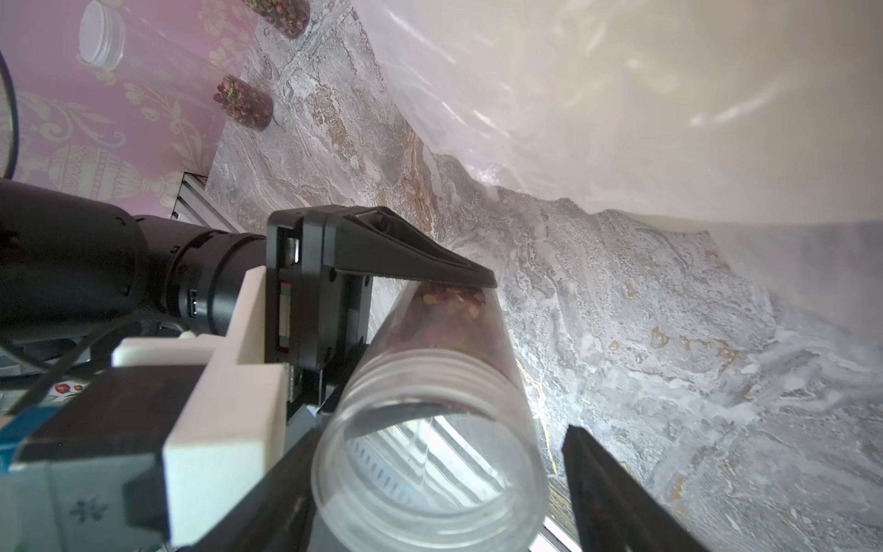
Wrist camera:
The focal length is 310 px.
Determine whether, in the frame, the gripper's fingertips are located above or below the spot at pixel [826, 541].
above
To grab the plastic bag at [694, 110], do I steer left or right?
right
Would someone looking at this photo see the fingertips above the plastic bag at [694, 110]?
no
